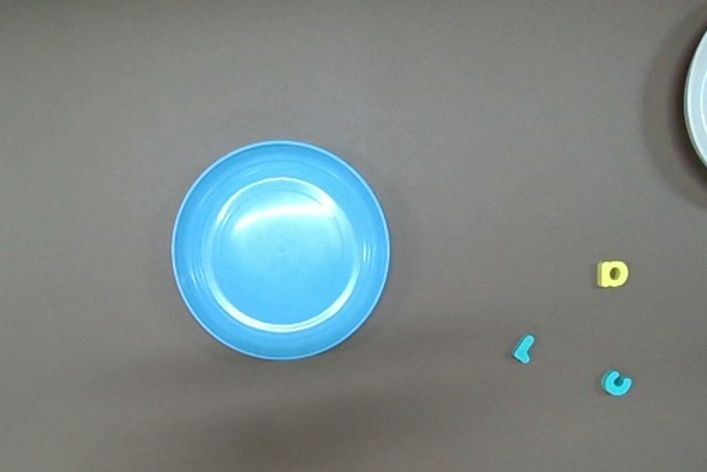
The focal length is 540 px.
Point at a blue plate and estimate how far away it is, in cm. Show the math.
Position in the image: (281, 234)
Endpoints: (281, 141), (281, 358)
Size in the image = 358 - 141 = 217 px
Physical size ≈ 19.7 cm
Distance = focal length * physical size / size in the image = 540 * 19.7 / 217 = 49.0 cm
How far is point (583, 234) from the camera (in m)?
0.507
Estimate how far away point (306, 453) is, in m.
0.537
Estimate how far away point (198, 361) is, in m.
0.527
